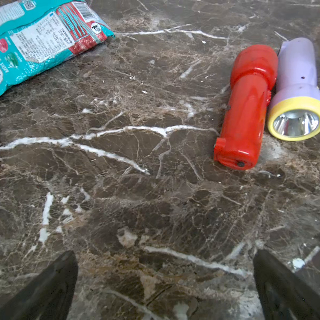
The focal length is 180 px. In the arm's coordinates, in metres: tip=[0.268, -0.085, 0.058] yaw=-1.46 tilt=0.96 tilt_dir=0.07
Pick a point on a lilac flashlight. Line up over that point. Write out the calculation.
Lilac flashlight: pixel (297, 91)
Going straight down, the gripper lands at: (162, 261)
Offset right in the image: about 0.120 m
Offset up in the image: about 0.125 m
Image right, in the arm's axes = (cos(yaw), sin(yaw)) = (cos(-1.46), sin(-1.46)) = (0.111, -0.994)
Image up, in the arm's axes = (-sin(yaw), cos(yaw)) = (0.994, 0.111)
Move = offset right * image right + offset up * image up = 0.120 * (0.111, -0.994) + 0.125 * (0.994, 0.111) = (0.138, -0.105) m
Target = tip + move = (0.268, -0.085) + (0.138, -0.105) = (0.406, -0.190) m
Distance to move = sqrt(0.138^2 + (-0.105)^2) = 0.173 m
Lined up before the move (within 0.02 m)? 0.173 >= 0.02, so no
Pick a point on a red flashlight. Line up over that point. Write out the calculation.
Red flashlight: pixel (246, 108)
Going straight down, the gripper lands at: (162, 261)
Offset right in the image: about 0.076 m
Offset up in the image: about 0.114 m
Image right, in the arm's axes = (cos(yaw), sin(yaw)) = (cos(-1.46), sin(-1.46)) = (0.111, -0.994)
Image up, in the arm's axes = (-sin(yaw), cos(yaw)) = (0.994, 0.111)
Move = offset right * image right + offset up * image up = 0.076 * (0.111, -0.994) + 0.114 * (0.994, 0.111) = (0.122, -0.063) m
Target = tip + move = (0.268, -0.085) + (0.122, -0.063) = (0.390, -0.148) m
Distance to move = sqrt(0.122^2 + (-0.063)^2) = 0.137 m
Lined up before the move (within 0.02 m)? 0.137 >= 0.02, so no
